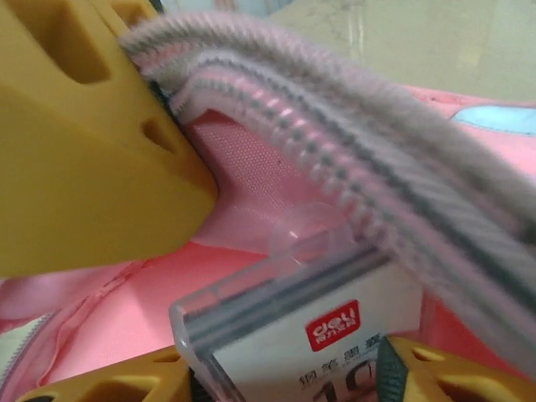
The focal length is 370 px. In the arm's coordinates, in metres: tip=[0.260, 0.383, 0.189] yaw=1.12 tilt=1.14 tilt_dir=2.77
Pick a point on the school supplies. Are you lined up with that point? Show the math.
School supplies: pixel (312, 342)
Spot straight below the gripper: (303, 363)
Offset right in the picture ≈ 0.005 m
Offset up in the picture ≈ -0.002 m
Picture right, in the arm's axes = (cos(yaw), sin(yaw)) = (cos(1.12), sin(1.12)) = (0.436, 0.900)
Picture up, in the arm's axes = (-sin(yaw), cos(yaw)) = (-0.900, 0.436)
Move = offset right * picture right + offset up * picture up = 0.005 * (0.436, 0.900) + (-0.002) * (-0.900, 0.436) = (0.004, 0.004) m
New position = tip + move = (0.260, 0.383) + (0.004, 0.004) = (0.264, 0.387) m
Distance to move = sqrt(0.004^2 + 0.004^2) = 0.006 m
Lined up (within 0.02 m)? 0.006 < 0.02, so yes
